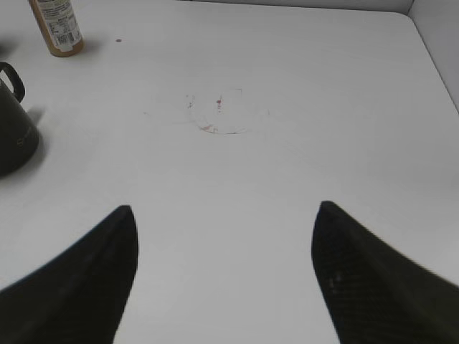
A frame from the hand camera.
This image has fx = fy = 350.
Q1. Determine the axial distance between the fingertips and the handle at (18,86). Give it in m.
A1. 0.333 meters

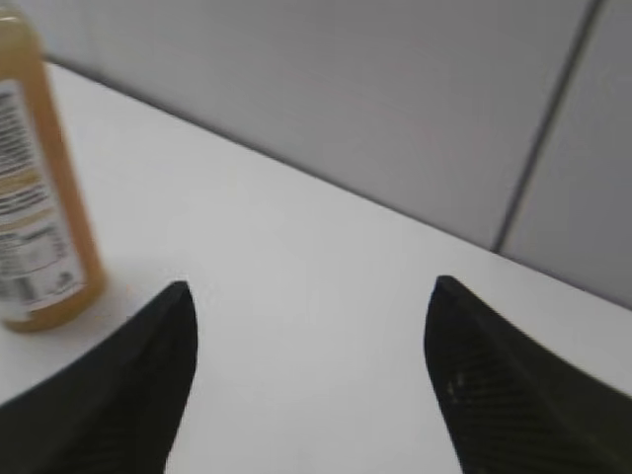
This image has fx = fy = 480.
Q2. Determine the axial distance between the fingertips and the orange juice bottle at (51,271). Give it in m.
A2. 0.086 meters

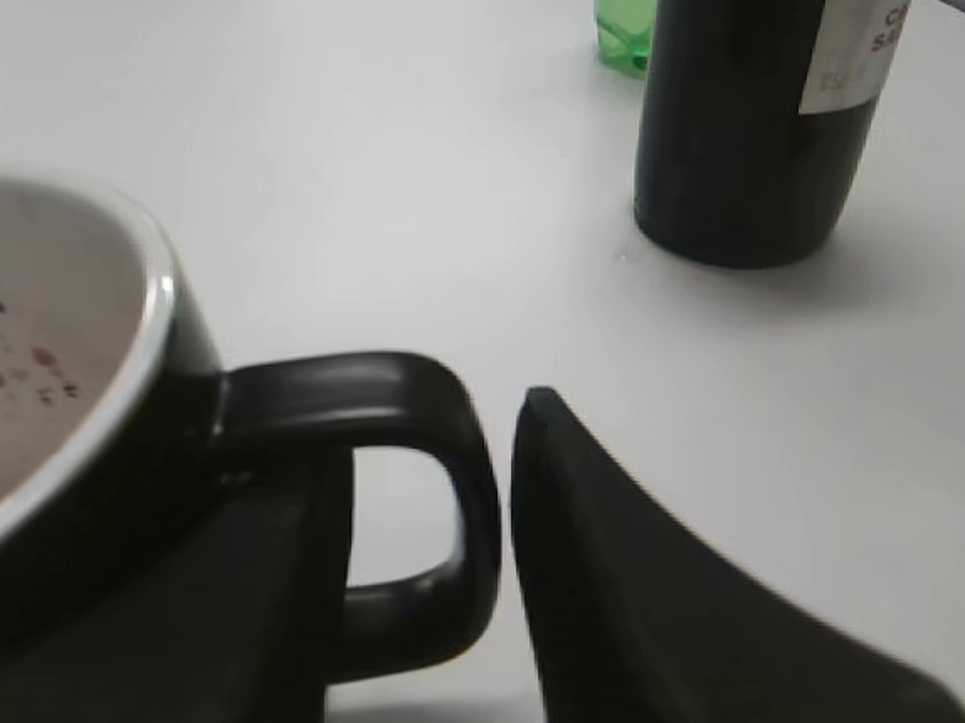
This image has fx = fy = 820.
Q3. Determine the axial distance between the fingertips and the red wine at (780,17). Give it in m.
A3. 0.097 meters

